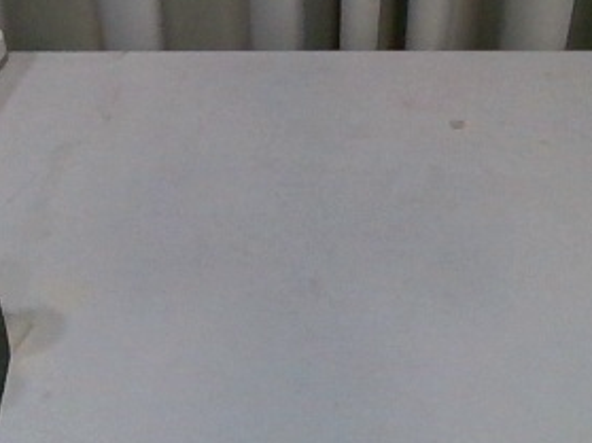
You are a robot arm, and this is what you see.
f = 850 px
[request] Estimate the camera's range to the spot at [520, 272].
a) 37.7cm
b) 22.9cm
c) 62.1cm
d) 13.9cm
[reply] a
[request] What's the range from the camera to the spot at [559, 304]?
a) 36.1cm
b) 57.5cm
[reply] a
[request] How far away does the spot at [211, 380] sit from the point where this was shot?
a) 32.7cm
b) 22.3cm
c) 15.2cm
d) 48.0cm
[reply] a
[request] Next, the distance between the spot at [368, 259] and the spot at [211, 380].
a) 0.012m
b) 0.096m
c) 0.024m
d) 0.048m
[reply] b
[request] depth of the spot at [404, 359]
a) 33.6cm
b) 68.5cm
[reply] a
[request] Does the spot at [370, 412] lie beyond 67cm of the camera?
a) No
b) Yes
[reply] a
